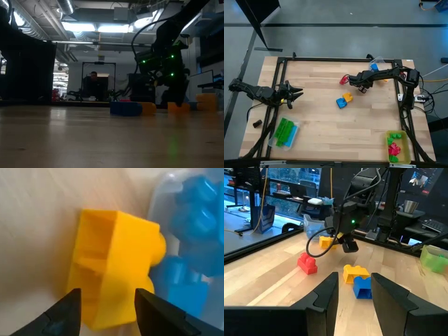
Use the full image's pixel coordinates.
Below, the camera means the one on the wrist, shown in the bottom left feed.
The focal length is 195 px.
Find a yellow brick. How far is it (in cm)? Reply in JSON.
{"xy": [115, 272], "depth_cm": 10.5}
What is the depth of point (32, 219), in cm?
10.1
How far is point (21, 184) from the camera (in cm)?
9.4
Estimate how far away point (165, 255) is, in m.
0.146
